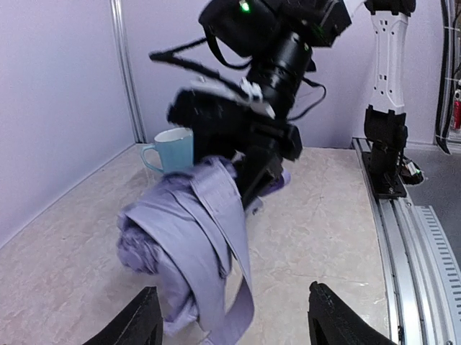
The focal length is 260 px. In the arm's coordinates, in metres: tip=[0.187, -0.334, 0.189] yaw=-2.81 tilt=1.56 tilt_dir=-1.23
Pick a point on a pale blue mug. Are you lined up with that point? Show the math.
Pale blue mug: pixel (170, 148)
Going straight down, the gripper lands: below the image
Gap right in the image ≈ -0.132 m
Gap up in the image ≈ 0.401 m
Image right, in the arm's axes = (cos(yaw), sin(yaw)) = (cos(-2.81), sin(-2.81)) = (-0.946, -0.326)
Image up, in the arm's axes = (-sin(yaw), cos(yaw)) = (0.326, -0.946)
Move = gap right × image right + gap up × image up = -0.132 × (-0.946, -0.326) + 0.401 × (0.326, -0.946) = (0.256, -0.336) m
Target = tip + move = (0.187, -0.334) + (0.256, -0.336) = (0.443, -0.670) m
Length of the move = √(0.256² + (-0.336)²) = 0.422 m
Lined up (within 0.02 m)? 0.422 ≥ 0.02, so no
